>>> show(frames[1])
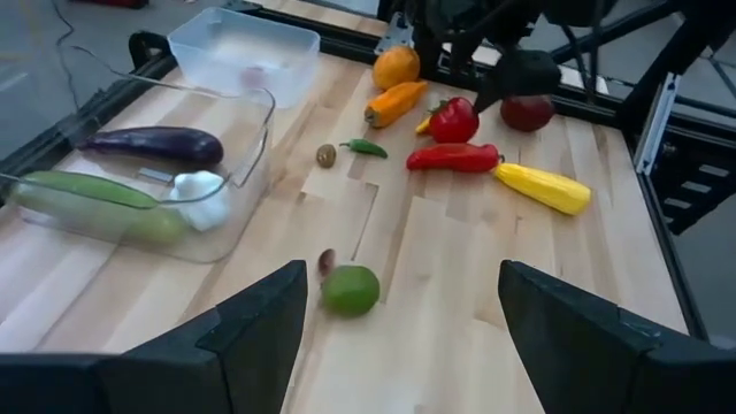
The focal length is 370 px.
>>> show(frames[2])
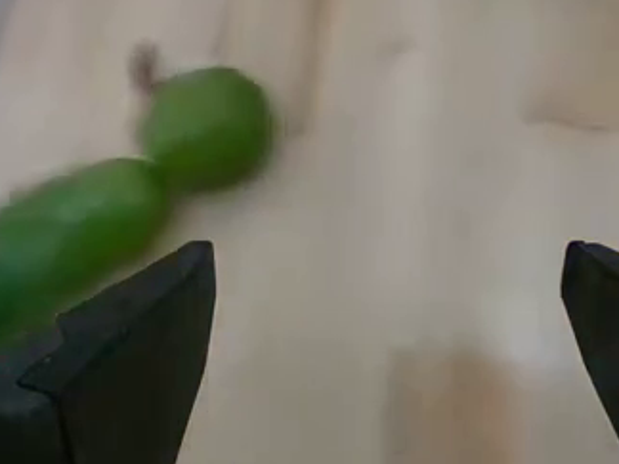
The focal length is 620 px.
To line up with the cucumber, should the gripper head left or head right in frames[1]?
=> Left.
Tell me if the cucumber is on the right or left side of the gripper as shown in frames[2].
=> Left.
